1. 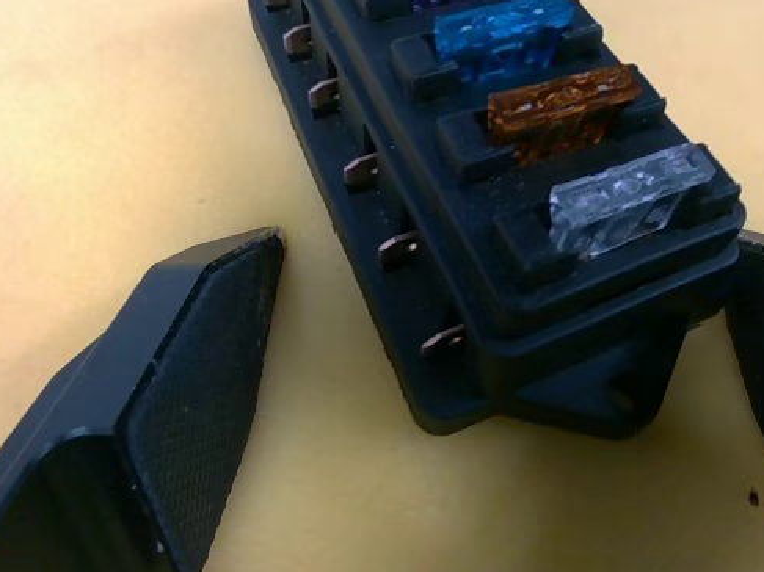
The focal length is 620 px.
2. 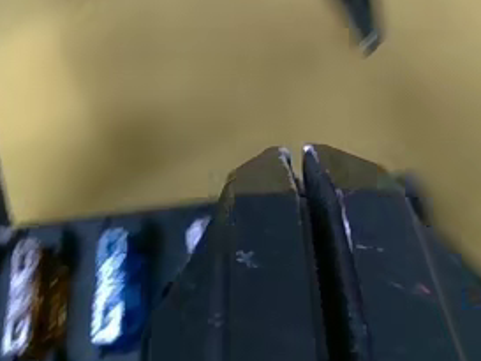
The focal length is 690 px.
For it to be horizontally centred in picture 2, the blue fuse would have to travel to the right.
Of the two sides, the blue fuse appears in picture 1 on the right.
